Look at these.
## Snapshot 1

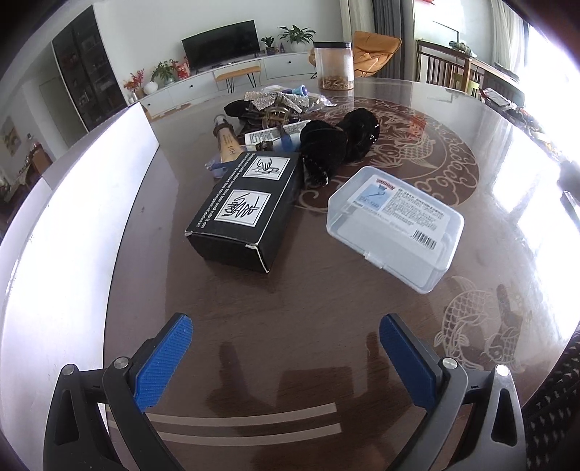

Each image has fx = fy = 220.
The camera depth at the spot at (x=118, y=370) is 0.056 metres.
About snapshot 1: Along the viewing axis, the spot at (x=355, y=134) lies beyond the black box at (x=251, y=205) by 0.047 metres.
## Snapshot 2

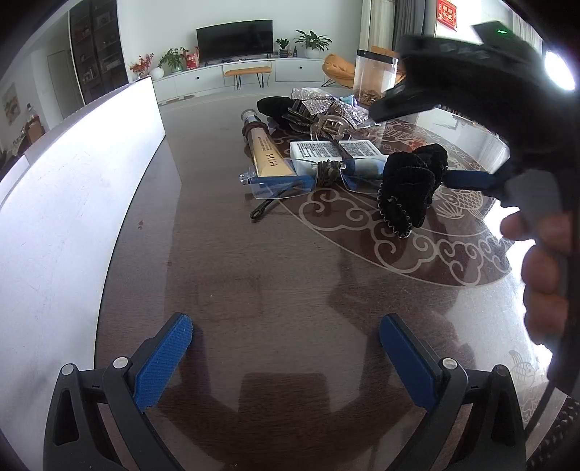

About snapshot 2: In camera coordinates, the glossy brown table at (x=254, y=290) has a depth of 0.126 metres.
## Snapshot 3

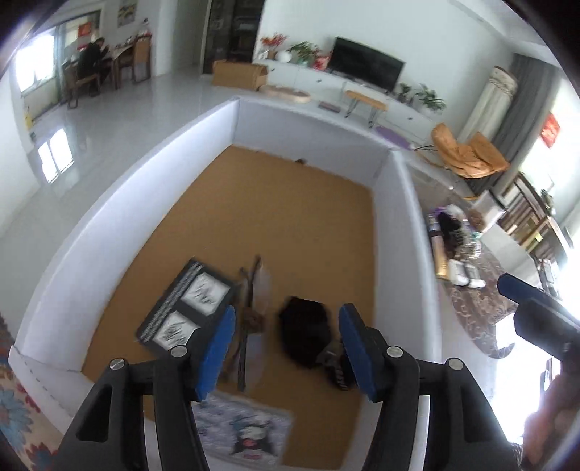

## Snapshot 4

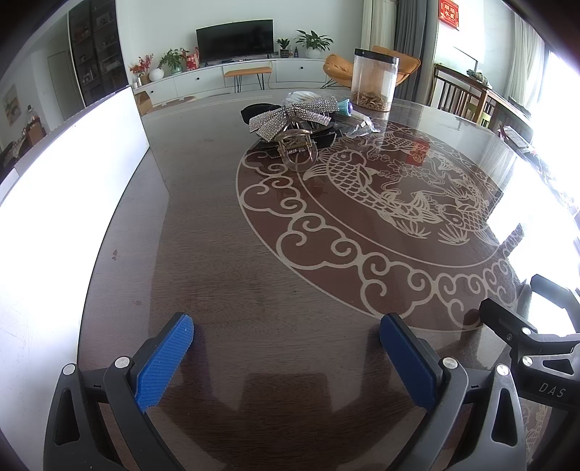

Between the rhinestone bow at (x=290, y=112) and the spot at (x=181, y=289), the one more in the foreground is the spot at (x=181, y=289).
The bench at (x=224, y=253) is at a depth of 0.142 metres.
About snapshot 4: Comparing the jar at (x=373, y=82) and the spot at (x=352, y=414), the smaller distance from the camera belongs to the spot at (x=352, y=414).
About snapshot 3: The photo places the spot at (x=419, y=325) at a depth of 0.164 metres.
